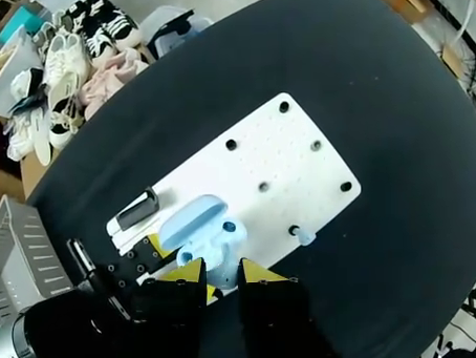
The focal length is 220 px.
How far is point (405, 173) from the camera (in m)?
0.231
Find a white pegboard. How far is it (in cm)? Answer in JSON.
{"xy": [284, 153], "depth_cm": 24.9}
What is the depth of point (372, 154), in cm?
24.1
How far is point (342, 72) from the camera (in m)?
0.262
